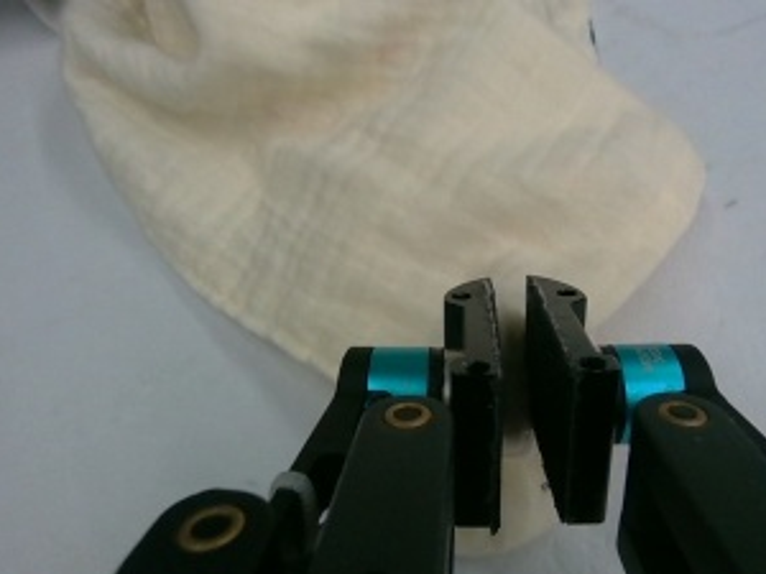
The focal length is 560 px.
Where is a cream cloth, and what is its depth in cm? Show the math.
Position in the image: (371, 151)
Opposite edges: (121, 188), (700, 188)
Apparent span = 700 - 121 = 579 px
True span: about 16.6 cm
Distance from the camera = focal length * true span / apparent span = 560 * 16.6 / 579 = 16.1 cm
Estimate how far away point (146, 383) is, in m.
0.138
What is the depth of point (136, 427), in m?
0.132
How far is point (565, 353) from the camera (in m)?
0.081
